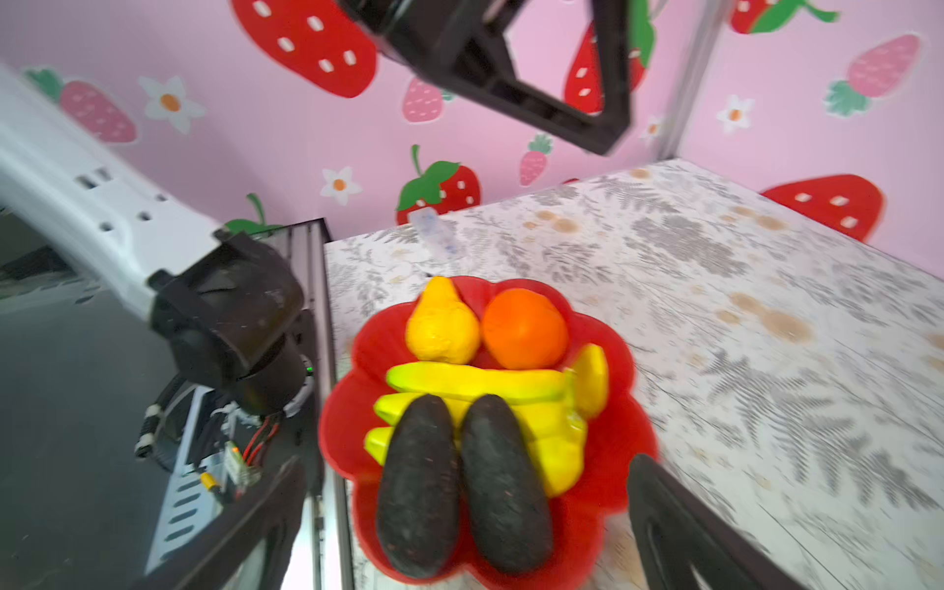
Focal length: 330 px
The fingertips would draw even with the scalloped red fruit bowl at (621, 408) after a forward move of 12.3 centimeters.
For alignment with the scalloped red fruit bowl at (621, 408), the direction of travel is right.
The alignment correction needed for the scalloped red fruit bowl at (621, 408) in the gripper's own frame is 12.1 centimeters right and 10.5 centimeters down.
